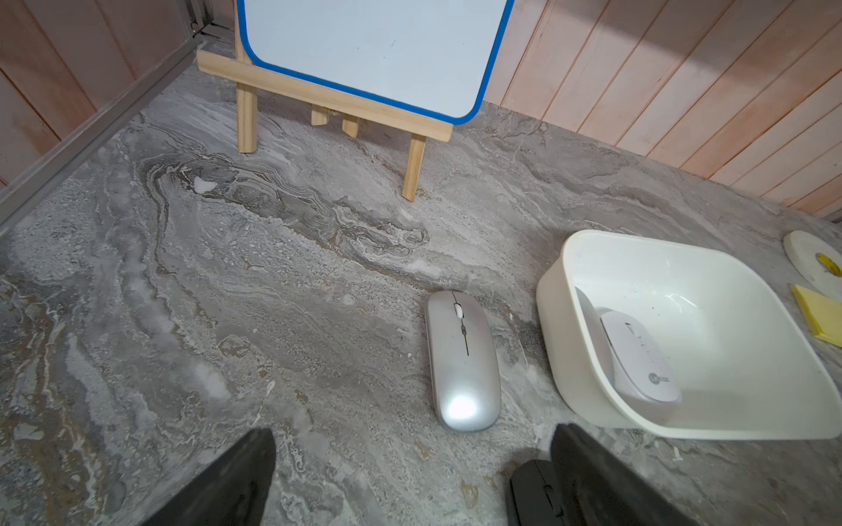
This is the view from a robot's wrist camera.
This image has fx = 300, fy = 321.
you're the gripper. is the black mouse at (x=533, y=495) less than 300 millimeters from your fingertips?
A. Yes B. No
A
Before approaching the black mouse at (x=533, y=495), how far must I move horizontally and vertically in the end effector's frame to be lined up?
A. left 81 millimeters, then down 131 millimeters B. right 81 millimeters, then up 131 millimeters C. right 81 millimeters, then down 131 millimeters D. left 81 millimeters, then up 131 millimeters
C
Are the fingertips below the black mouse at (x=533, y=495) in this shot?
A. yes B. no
B
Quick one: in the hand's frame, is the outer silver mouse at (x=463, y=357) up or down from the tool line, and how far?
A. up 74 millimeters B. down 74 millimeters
B
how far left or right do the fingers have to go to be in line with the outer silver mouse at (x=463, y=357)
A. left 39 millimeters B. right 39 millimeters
B
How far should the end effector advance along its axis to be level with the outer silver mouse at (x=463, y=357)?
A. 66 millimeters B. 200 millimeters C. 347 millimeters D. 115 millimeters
D
